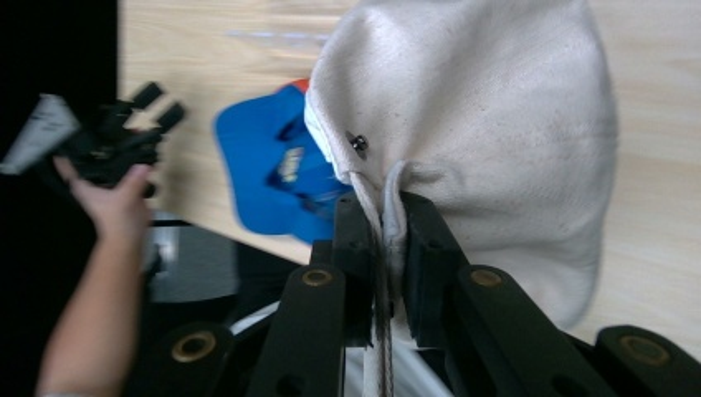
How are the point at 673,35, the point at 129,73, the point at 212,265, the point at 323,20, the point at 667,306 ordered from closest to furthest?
the point at 673,35 < the point at 667,306 < the point at 323,20 < the point at 129,73 < the point at 212,265

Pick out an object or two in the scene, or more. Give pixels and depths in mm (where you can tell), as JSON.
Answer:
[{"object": "blue cap", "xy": [275, 171], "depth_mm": 416}, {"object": "cream cap", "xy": [486, 116]}]

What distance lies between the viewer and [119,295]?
18.61 inches

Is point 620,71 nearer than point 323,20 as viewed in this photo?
Yes

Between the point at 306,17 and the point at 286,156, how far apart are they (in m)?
0.15

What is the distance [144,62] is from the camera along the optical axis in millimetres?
524

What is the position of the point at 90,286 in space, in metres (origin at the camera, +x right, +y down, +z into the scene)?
(-0.340, 0.116, 0.466)

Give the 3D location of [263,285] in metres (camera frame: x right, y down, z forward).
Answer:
(-0.134, 0.136, 0.560)

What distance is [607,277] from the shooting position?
11.99 inches

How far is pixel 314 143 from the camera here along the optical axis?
1.196 feet

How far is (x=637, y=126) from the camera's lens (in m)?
0.28

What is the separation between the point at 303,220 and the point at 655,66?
32.9 cm

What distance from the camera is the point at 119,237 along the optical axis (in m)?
0.45

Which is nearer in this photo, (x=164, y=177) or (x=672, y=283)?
(x=672, y=283)

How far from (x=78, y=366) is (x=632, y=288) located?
62.8 cm

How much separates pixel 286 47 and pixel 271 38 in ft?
0.08

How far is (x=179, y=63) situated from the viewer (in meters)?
0.49

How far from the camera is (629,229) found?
293 mm
